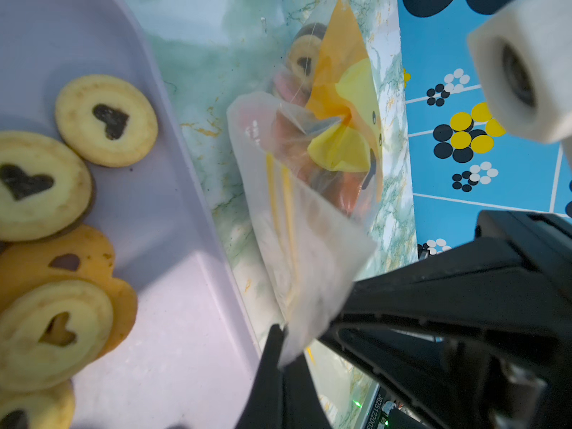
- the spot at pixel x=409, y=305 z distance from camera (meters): 0.08
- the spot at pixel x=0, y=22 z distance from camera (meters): 0.07
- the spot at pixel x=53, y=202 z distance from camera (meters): 0.07
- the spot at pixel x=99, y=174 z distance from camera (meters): 0.09
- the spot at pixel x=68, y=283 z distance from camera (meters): 0.08
